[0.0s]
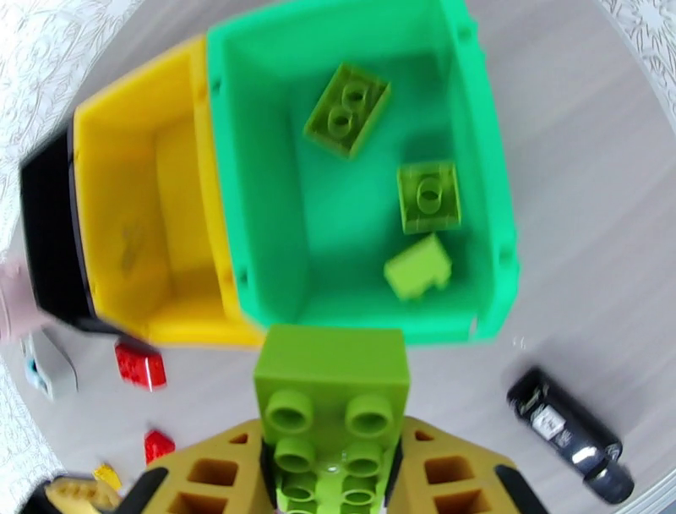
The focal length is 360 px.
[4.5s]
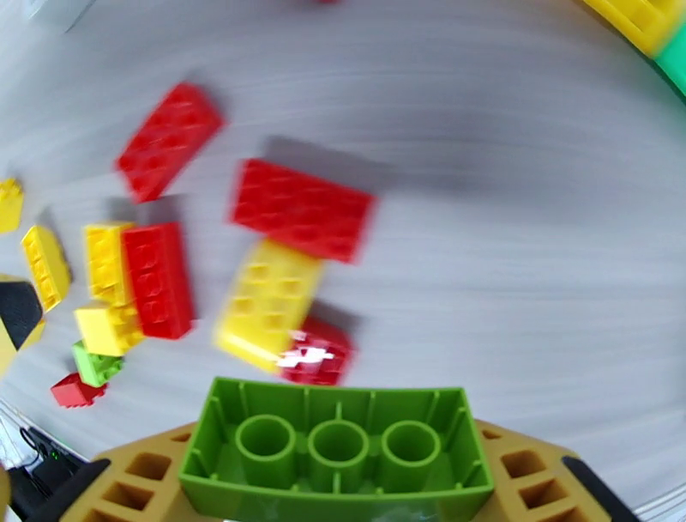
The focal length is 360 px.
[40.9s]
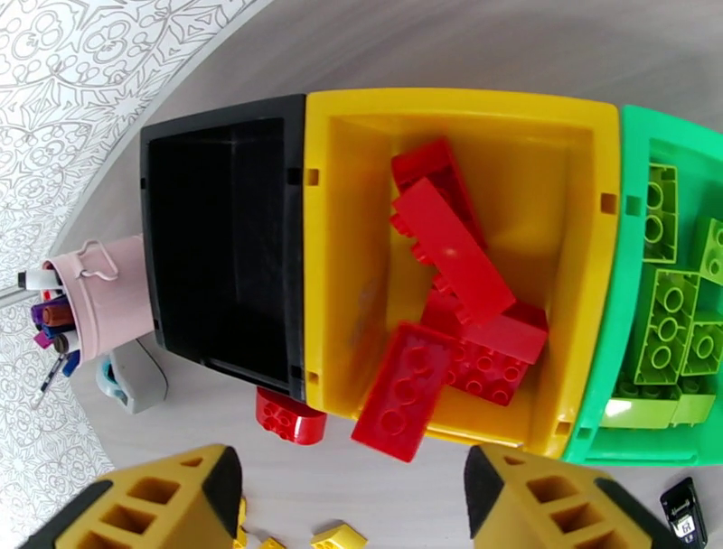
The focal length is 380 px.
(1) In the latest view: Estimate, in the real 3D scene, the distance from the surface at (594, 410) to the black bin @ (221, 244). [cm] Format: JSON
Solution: {"estimate_cm": 25}
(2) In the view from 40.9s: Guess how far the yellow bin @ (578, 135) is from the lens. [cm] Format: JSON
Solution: {"estimate_cm": 11}
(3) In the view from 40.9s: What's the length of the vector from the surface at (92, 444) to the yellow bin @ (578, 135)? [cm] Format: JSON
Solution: {"estimate_cm": 94}
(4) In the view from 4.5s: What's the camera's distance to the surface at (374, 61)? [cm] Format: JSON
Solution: {"estimate_cm": 15}
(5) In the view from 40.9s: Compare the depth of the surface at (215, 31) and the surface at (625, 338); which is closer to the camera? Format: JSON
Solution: {"estimate": "surface at (625, 338)"}
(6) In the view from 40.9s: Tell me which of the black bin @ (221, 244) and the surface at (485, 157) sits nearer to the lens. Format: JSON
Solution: {"estimate": "surface at (485, 157)"}
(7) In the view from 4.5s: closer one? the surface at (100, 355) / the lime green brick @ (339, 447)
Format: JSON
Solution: {"estimate": "lime green brick @ (339, 447)"}
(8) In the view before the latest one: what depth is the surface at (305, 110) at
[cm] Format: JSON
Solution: {"estimate_cm": 16}
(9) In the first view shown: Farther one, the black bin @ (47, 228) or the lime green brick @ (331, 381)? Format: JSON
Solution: {"estimate": "black bin"}
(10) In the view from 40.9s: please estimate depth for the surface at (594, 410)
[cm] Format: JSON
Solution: {"estimate_cm": 12}
